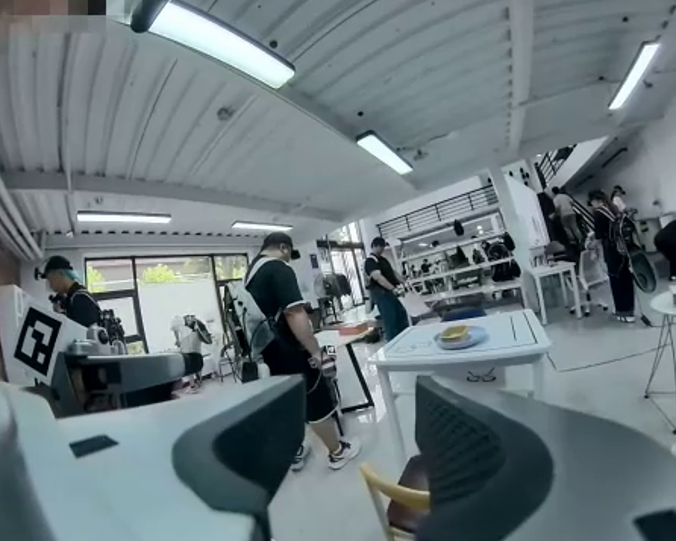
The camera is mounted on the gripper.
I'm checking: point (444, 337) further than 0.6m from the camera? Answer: Yep
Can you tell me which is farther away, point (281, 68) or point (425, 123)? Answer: Point (425, 123)
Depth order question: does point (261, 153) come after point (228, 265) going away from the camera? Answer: Nope
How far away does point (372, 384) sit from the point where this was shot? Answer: 2.43m
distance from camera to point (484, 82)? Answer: 1.69m
